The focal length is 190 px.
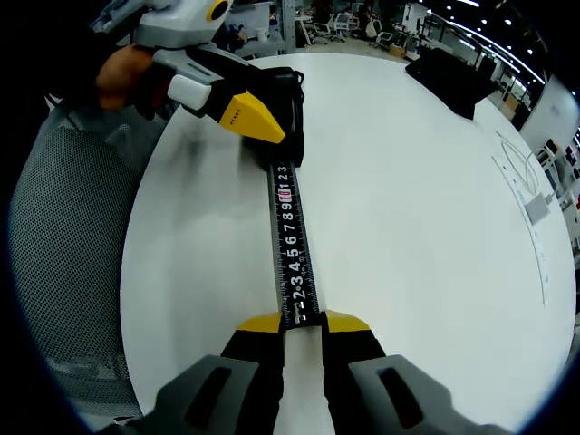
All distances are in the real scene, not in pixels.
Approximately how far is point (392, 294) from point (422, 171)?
0.141 metres

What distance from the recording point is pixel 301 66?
321mm

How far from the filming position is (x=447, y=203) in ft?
0.527

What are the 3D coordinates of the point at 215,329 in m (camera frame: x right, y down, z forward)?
(-0.062, 0.081, 0.119)

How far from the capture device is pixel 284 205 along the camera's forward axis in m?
0.151

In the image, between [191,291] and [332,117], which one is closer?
[191,291]

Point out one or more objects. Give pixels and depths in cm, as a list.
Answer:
- case [282,109]: 13.3 cm

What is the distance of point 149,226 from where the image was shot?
16.0 centimetres

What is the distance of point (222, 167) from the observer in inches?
7.37

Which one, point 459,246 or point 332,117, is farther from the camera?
point 332,117

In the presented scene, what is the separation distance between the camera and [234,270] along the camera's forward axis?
14.0 centimetres

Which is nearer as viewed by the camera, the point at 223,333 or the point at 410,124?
the point at 223,333

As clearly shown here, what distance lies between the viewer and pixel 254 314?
0.125m

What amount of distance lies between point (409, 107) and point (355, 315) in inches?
12.82

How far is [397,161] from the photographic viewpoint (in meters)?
0.184

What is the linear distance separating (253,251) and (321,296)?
0.062 meters

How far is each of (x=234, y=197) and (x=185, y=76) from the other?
117 millimetres

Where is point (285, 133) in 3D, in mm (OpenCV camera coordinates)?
(-10, -73, 146)
